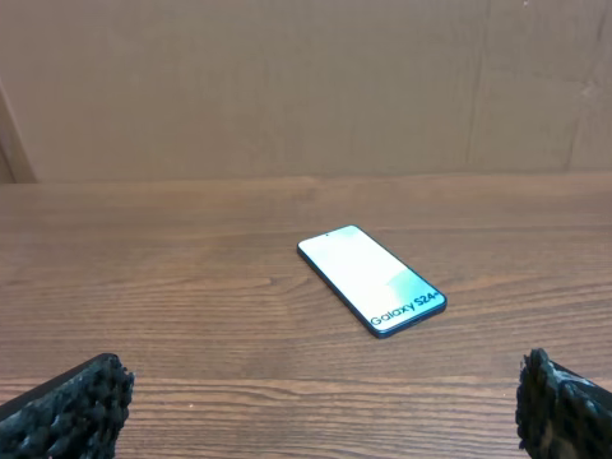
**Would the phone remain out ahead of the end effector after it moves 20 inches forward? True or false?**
False

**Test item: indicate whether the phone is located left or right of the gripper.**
right

